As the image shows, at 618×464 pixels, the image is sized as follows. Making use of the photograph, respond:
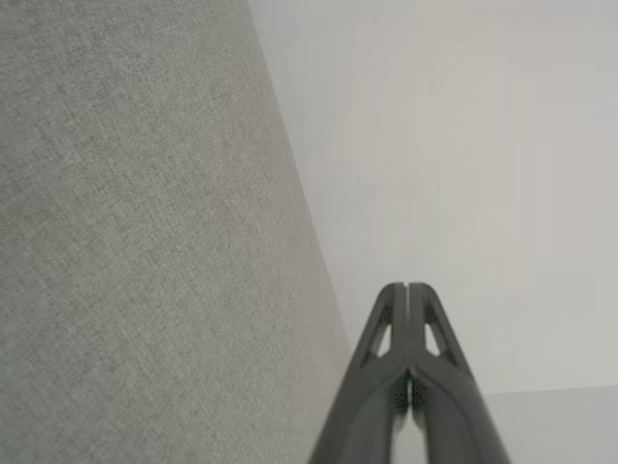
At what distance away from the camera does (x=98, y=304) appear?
19.1 cm

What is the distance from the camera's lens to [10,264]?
16.2cm

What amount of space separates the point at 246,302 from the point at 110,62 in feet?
0.48

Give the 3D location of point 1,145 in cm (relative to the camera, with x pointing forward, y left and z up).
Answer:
(16.1, 9.5, 2.7)

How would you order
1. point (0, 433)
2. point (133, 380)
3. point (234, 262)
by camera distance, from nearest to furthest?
point (0, 433), point (133, 380), point (234, 262)

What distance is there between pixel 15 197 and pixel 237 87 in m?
0.18

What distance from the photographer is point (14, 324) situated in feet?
0.53

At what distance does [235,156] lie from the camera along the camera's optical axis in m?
0.30

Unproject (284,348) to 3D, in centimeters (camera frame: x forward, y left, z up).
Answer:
(32.9, 1.6, -8.2)

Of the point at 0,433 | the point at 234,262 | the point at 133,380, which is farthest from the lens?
the point at 234,262

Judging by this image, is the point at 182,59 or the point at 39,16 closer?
the point at 39,16

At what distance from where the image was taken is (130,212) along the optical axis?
0.21 metres

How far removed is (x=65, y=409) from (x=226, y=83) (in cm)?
20.1

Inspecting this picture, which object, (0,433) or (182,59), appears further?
(182,59)

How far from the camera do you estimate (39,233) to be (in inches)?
6.75

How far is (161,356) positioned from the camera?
0.22m

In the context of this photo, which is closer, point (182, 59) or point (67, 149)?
point (67, 149)

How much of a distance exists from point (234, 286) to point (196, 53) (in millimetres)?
134

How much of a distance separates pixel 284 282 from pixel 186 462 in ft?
0.47

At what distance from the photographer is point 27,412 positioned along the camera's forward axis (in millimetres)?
164

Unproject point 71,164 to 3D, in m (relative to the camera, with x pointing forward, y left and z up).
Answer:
(0.184, 0.085, 0.025)

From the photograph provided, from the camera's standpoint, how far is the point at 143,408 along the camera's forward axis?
0.21 metres

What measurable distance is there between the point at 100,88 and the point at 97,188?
0.134 ft
